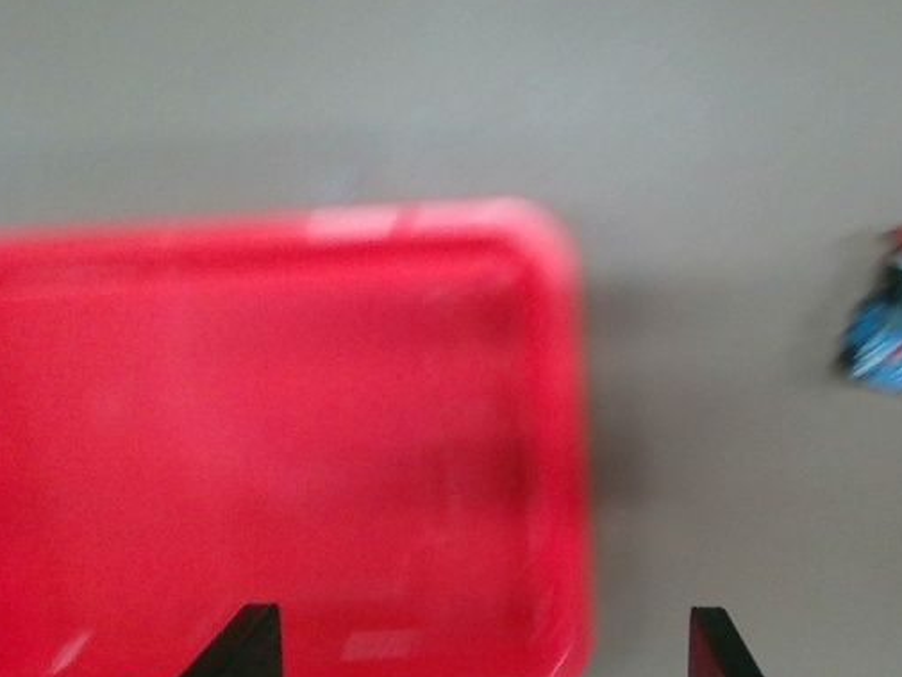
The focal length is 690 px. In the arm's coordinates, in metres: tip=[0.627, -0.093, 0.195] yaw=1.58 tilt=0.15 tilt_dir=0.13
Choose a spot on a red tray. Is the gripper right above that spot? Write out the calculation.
Red tray: at (256, 458)
Where the gripper would land: (503, 384)
Offset right in the image: about -0.136 m
Offset up in the image: about -0.039 m
Image right, in the arm's axes = (cos(yaw), sin(yaw)) = (cos(1.58), sin(1.58)) = (-0.009, 1.000)
Image up, in the arm's axes = (-sin(yaw), cos(yaw)) = (-1.000, -0.009)
Move = offset right * image right + offset up * image up = -0.136 * (-0.009, 1.000) + (-0.039) * (-1.000, -0.009) = (0.040, -0.136) m
Target = tip + move = (0.627, -0.093) + (0.040, -0.136) = (0.667, -0.229) m
Distance to move = sqrt(0.040^2 + (-0.136)^2) = 0.142 m
Lined up (within 0.02 m)? 0.142 >= 0.02, so no
